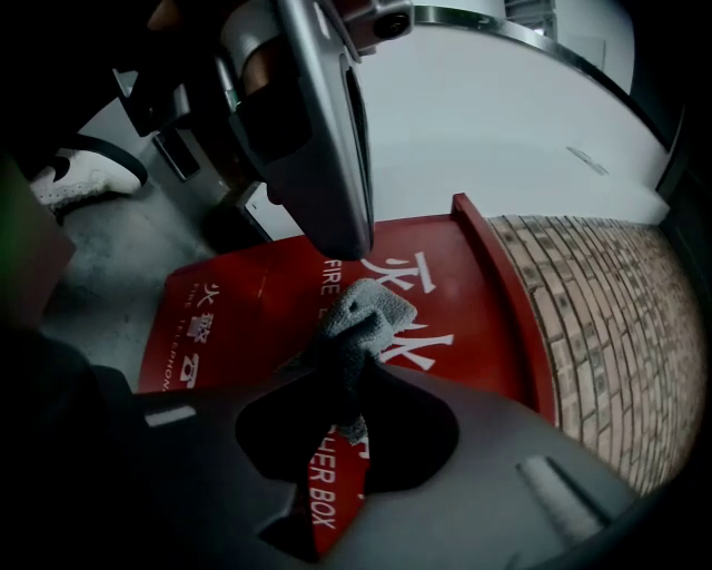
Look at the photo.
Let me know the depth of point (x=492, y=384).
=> 8.3 cm.
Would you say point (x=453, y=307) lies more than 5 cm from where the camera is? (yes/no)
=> Yes.
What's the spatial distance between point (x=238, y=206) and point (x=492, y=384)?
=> 56.4 cm.
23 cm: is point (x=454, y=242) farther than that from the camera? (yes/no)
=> No.
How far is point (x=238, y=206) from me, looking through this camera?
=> 37.6 cm.
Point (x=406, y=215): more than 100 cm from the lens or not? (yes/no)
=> No.
